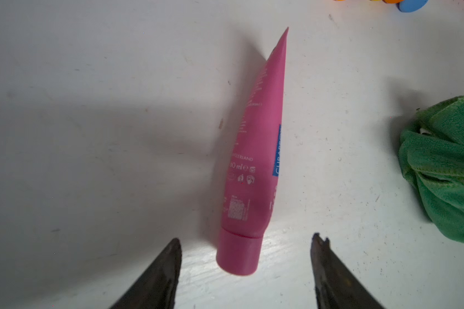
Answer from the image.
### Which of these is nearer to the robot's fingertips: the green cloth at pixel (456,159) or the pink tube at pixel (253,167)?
pink tube

